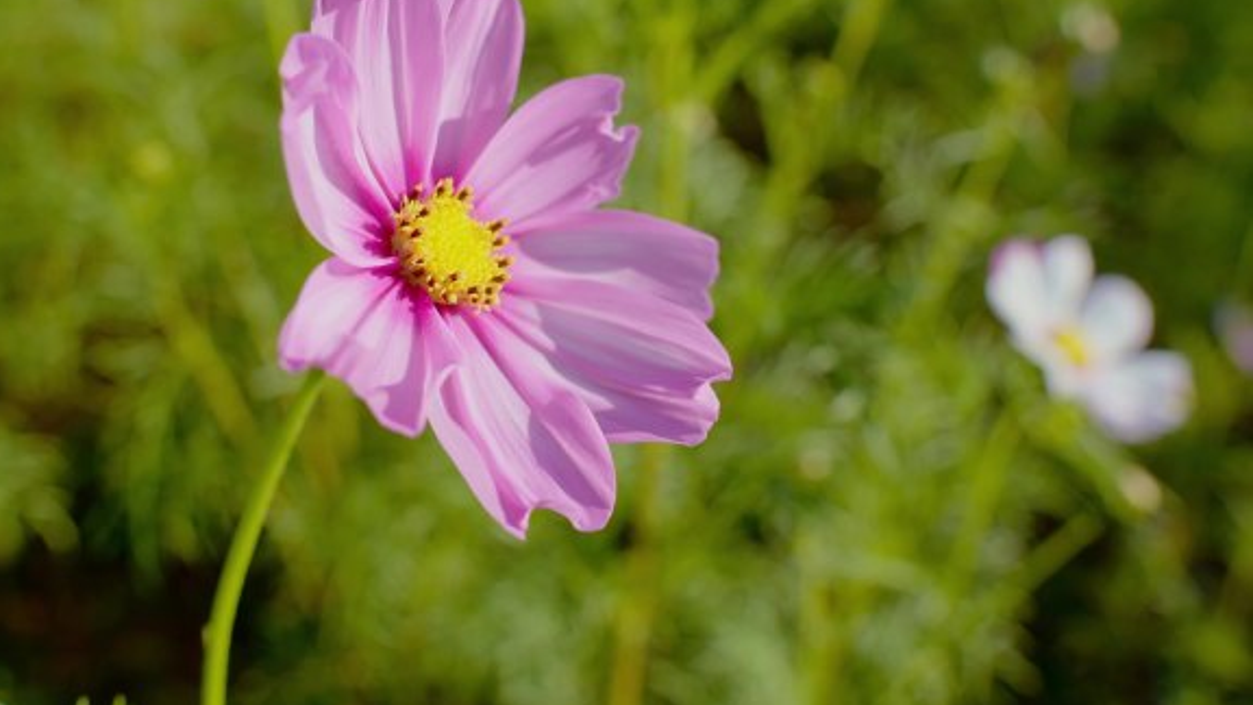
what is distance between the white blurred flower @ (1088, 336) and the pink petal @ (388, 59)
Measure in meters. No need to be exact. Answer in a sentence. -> The direct distance between the white blurred flower @ (1088, 336) and the pink petal @ (388, 59) works out to 0.26 m.
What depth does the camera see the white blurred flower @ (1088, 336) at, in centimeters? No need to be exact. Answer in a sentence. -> The distance between the lens and the white blurred flower @ (1088, 336) is 46 cm.
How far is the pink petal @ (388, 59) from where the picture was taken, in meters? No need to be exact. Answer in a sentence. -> Along the camera's viewing axis, the pink petal @ (388, 59) is 0.24 m out.
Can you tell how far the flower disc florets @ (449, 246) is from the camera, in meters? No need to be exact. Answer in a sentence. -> Along the camera's viewing axis, the flower disc florets @ (449, 246) is 0.25 m out.
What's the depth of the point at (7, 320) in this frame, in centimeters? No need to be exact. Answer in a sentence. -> The depth of the point at (7, 320) is 52 cm.
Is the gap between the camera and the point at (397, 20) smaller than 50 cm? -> yes
